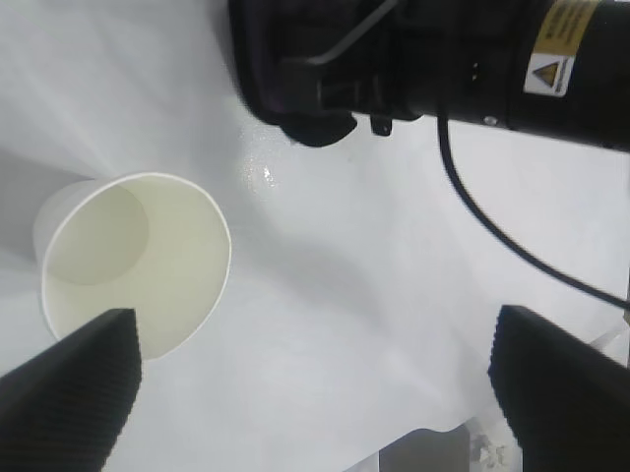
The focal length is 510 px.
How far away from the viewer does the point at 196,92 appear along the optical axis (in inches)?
10.13

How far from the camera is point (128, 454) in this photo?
0.876ft

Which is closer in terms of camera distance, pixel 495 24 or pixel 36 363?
pixel 36 363

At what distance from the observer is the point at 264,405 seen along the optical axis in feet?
1.041

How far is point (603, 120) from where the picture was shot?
0.171m

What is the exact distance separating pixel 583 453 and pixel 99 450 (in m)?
0.091

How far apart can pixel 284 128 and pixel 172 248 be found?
98 millimetres

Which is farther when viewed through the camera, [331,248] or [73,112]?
[331,248]

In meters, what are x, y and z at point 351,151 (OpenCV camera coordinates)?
(0.019, -0.045, 0.327)

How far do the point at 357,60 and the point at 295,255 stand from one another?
0.462 ft

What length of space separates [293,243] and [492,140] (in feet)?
0.657

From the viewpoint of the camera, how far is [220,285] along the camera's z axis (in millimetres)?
205

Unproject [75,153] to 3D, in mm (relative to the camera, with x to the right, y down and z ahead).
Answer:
(-110, -31, 228)

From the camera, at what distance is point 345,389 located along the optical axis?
0.361 m

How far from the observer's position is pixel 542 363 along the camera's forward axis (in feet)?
0.331

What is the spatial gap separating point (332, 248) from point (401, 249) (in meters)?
0.066

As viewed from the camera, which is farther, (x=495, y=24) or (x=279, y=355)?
(x=279, y=355)

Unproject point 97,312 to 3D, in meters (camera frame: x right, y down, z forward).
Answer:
(-0.096, 0.038, 0.219)

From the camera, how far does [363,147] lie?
333mm

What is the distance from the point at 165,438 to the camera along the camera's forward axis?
27.9 centimetres

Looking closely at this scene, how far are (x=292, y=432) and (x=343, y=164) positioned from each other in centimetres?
17.9

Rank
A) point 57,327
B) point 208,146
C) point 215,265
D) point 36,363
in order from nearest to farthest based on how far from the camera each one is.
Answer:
point 36,363
point 57,327
point 215,265
point 208,146

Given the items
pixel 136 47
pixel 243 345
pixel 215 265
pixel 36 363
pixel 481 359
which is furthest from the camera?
pixel 481 359
